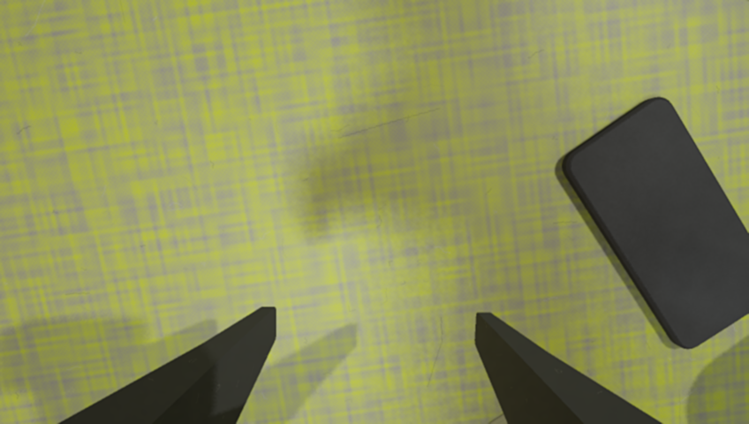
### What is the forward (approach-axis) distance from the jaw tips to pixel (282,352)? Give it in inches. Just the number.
3.3

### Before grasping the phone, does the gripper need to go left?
No

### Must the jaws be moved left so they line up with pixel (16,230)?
Yes

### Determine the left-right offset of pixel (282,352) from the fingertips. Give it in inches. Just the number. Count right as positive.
-2.4

